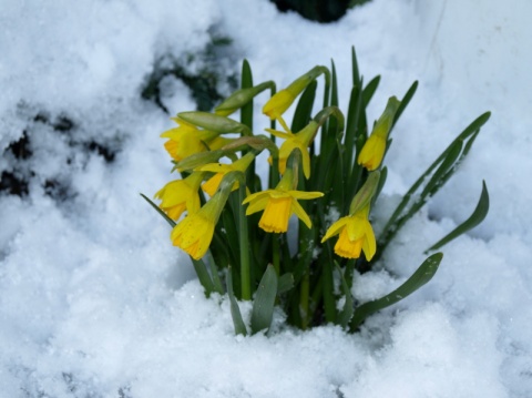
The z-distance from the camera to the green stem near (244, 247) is 70.9 centimeters.
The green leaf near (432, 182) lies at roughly 78.2 centimeters from the camera.
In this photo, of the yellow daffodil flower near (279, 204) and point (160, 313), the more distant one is point (160, 313).
